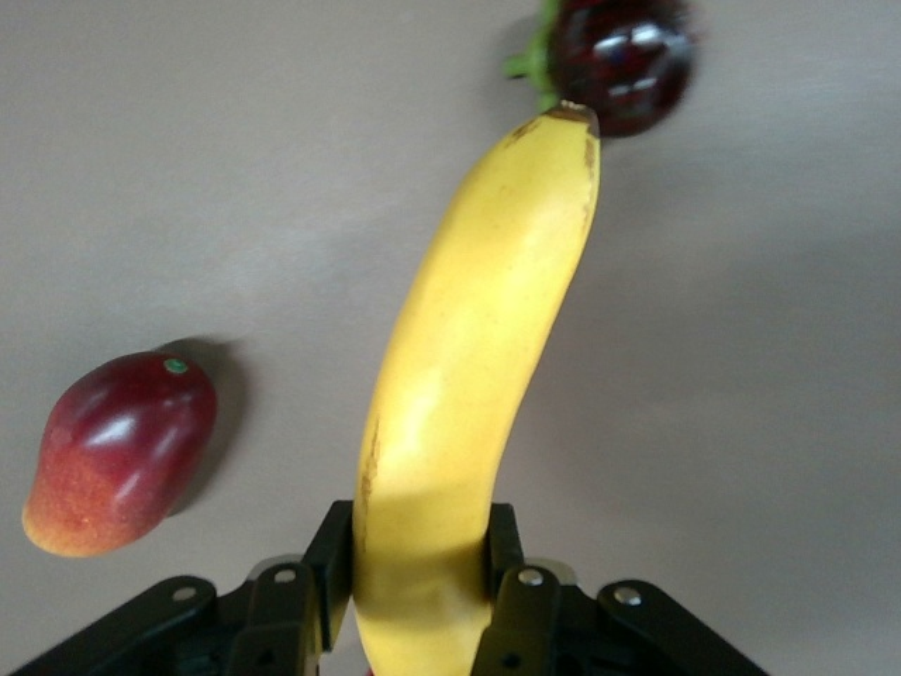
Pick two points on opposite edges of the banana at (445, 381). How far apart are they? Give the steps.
True size ≈ 3.5 cm
Endpoints: (382, 365), (519, 401)
Apparent size = √((519 - 382)² + (401 - 365)²) = 142 px
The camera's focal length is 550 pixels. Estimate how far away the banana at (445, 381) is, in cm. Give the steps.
Distance = focal length · true size / apparent size = 550 · 3.5 / 142 = 13.6 cm
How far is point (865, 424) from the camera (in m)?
0.265
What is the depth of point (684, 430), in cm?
27.1
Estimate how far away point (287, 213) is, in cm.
25.9
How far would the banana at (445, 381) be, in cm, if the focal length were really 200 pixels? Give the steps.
Distance = focal length · true size / apparent size = 200 · 3.5 / 142 = 4.9 cm
